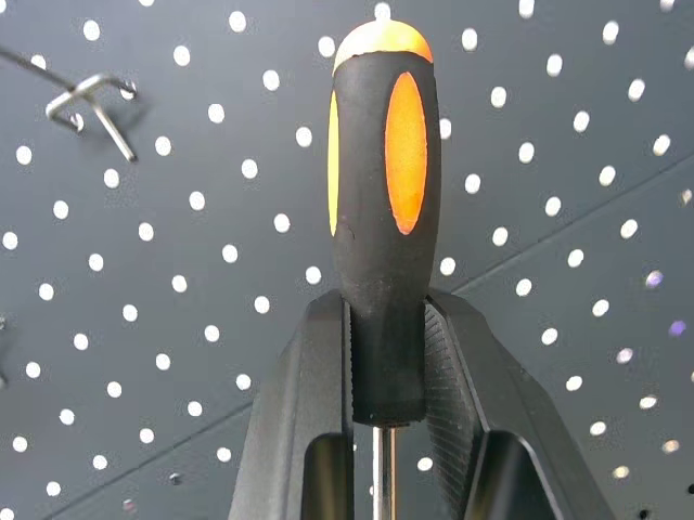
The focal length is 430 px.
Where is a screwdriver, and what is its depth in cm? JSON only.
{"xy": [384, 138], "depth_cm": 8.0}
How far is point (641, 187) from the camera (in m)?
0.158
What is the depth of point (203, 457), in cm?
17.9
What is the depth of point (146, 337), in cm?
17.0
